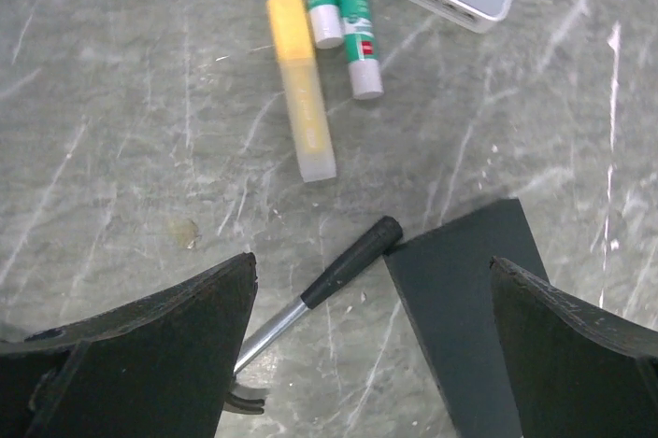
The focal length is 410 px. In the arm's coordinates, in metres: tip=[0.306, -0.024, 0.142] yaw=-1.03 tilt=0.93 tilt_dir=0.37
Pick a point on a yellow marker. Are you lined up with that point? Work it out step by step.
Yellow marker: at (293, 50)
Where the gripper would land, going straight down: (336, 245)
Error right in the picture ≈ -0.031 m
Error up in the picture ≈ 0.123 m
Picture right, in the arm's axes = (cos(yaw), sin(yaw)) = (cos(-1.03), sin(-1.03)) = (0.515, -0.857)
Picture up, in the arm's axes = (-sin(yaw), cos(yaw)) = (0.857, 0.515)
Move = error right * picture right + error up * picture up = -0.031 * (0.515, -0.857) + 0.123 * (0.857, 0.515) = (0.089, 0.090) m
New position = tip + move = (0.306, -0.024) + (0.089, 0.090) = (0.395, 0.066) m
Length of the move = sqrt(0.089^2 + 0.090^2) = 0.127 m
Lined up (within 0.02 m)? 0.127 >= 0.02, so no
